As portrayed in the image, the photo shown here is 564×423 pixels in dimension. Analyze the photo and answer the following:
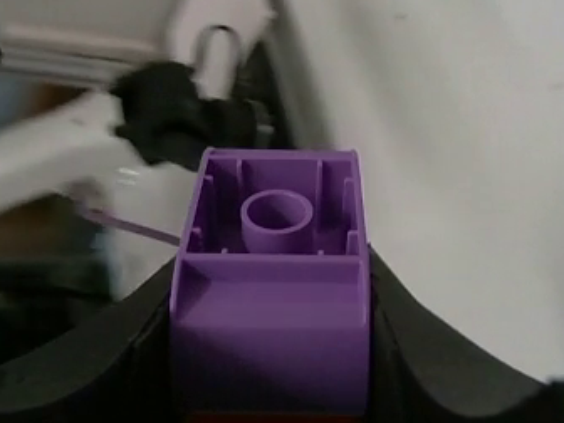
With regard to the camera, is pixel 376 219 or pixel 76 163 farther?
pixel 76 163

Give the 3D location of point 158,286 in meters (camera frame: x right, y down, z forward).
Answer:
(-0.021, 0.013, 0.115)

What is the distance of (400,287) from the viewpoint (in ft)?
0.371

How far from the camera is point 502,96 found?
1.317ft

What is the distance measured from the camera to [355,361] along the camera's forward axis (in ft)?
0.335

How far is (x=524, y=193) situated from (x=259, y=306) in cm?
31.8

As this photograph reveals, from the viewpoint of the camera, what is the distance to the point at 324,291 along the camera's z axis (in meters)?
0.108

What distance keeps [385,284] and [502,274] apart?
0.309 metres

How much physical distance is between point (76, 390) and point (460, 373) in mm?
43

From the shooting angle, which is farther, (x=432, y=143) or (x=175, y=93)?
(x=175, y=93)

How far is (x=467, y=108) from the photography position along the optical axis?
0.427 meters

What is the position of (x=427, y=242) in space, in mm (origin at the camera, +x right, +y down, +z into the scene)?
(102, 22, 460)

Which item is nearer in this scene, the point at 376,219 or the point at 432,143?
the point at 432,143

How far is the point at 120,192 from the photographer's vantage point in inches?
44.48

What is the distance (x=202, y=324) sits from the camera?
10.2 centimetres

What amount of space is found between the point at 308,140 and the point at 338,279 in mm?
500

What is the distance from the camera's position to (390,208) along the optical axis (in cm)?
49.6

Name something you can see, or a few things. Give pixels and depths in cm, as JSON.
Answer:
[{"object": "purple brick", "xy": [272, 308], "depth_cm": 10.4}]
